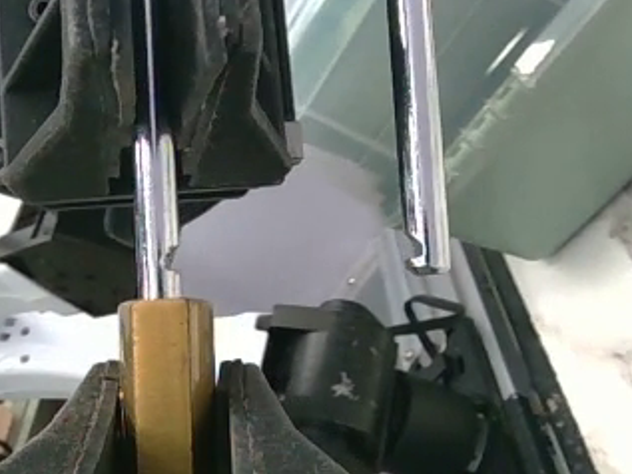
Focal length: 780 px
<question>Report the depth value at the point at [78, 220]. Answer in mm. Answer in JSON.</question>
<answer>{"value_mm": 286}</answer>
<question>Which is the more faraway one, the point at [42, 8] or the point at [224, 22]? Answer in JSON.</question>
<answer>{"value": "point at [42, 8]"}</answer>
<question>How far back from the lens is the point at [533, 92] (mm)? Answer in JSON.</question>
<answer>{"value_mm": 397}</answer>
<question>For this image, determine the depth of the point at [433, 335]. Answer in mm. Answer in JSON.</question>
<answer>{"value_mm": 575}</answer>
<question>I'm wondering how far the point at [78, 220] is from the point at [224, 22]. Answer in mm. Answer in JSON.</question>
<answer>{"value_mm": 188}</answer>
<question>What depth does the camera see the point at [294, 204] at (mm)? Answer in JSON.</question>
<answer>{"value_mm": 738}</answer>
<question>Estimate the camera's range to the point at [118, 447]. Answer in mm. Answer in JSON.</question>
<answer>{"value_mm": 116}</answer>
